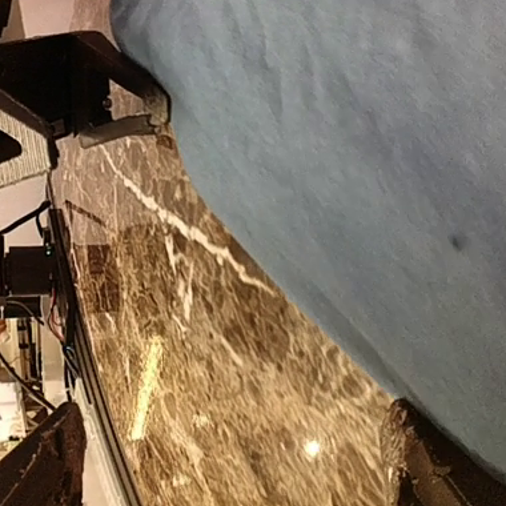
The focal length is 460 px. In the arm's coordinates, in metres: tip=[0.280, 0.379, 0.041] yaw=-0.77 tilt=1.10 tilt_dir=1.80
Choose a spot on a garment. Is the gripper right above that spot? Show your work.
Garment: at (418, 75)
Going straight down, the gripper lands at: (345, 395)
Error right in the image ≈ 0.032 m
Error up in the image ≈ 0.074 m
Image right, in the arm's axes = (cos(yaw), sin(yaw)) = (cos(-0.77), sin(-0.77)) = (0.718, -0.696)
Image up, in the arm's axes = (-sin(yaw), cos(yaw)) = (0.696, 0.718)
Move = error right · image right + error up · image up = 0.032 · (0.718, -0.696) + 0.074 · (0.696, 0.718) = (0.074, 0.031) m
Target = tip + move = (0.280, 0.379) + (0.074, 0.031) = (0.354, 0.410) m
Length of the move = √(0.074² + 0.031²) = 0.080 m
Lined up (within 0.02 m)? 0.080 ≥ 0.02, so no
